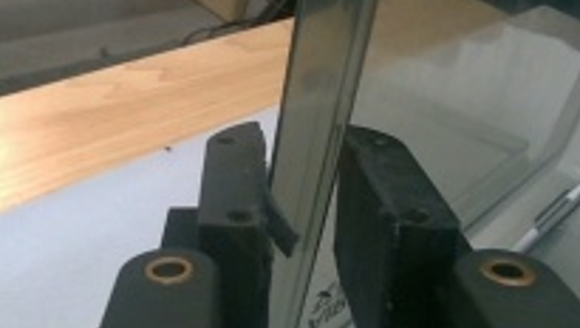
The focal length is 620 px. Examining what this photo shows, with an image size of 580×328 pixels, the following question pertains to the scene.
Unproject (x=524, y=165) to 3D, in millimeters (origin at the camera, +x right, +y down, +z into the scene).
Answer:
(89, 1, 244)

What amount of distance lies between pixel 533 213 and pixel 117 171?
17.1cm

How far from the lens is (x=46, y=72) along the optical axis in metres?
1.56

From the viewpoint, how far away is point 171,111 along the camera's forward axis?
347 millimetres

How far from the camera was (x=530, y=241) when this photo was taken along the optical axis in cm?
24.1

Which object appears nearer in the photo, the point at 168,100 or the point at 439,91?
the point at 439,91

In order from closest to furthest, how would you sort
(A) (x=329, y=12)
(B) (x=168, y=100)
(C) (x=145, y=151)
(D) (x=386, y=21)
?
(A) (x=329, y=12) < (D) (x=386, y=21) < (C) (x=145, y=151) < (B) (x=168, y=100)

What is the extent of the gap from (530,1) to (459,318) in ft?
0.46

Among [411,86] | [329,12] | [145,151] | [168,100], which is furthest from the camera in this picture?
[168,100]

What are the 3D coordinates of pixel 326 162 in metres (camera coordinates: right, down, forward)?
(0.006, 0.000, 0.100)

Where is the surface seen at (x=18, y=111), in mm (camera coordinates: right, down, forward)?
(-145, -28, 315)

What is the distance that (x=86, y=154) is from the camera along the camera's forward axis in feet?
0.99

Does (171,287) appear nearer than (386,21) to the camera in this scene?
Yes

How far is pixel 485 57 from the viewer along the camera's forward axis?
0.18m

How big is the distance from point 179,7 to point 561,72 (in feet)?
6.13

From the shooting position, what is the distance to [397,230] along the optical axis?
0.259 feet

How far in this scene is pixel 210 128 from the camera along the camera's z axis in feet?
1.12

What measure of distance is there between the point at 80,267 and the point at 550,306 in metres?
0.18

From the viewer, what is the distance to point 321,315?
0.451ft

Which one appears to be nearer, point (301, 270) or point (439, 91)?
point (301, 270)

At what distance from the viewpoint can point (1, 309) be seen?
0.647 feet

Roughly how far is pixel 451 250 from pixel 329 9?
0.04 meters

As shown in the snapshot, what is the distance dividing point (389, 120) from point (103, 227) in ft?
0.46
